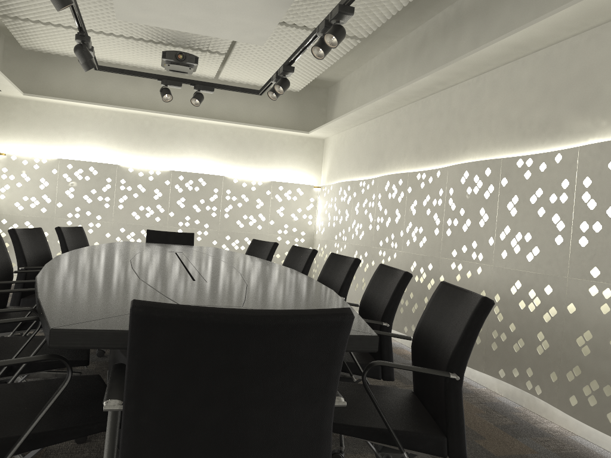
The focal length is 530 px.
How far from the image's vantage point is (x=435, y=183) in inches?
155

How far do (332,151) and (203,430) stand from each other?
18.5ft

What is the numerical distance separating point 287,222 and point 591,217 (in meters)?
4.30

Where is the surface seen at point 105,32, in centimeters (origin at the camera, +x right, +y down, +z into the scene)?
(-180, -177, 477)

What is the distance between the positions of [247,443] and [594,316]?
6.75 ft

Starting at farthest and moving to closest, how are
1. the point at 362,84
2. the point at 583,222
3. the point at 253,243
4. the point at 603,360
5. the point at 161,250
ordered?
the point at 362,84 → the point at 253,243 → the point at 161,250 → the point at 583,222 → the point at 603,360

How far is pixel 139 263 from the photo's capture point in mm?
2579

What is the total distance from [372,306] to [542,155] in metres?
1.34

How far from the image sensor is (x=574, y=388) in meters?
2.52

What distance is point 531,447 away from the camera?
2.37 m

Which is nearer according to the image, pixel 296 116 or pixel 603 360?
pixel 603 360

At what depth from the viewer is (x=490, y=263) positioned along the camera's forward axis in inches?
127

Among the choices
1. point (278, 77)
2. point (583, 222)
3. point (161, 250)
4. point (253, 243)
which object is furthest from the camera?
point (253, 243)

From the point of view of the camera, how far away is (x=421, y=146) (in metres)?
4.30

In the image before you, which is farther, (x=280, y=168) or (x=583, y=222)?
(x=280, y=168)

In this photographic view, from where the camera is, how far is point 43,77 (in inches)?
229

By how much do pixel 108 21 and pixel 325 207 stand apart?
304cm

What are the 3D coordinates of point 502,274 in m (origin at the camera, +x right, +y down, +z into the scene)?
(1.15, 0.26, 3.08)

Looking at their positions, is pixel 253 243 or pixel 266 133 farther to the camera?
pixel 266 133

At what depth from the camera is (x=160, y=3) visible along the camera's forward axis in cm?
316

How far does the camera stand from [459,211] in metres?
3.57

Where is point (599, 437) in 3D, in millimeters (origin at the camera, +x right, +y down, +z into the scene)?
(1362, 966, 2452)

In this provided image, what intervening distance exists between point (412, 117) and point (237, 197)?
2.58 meters
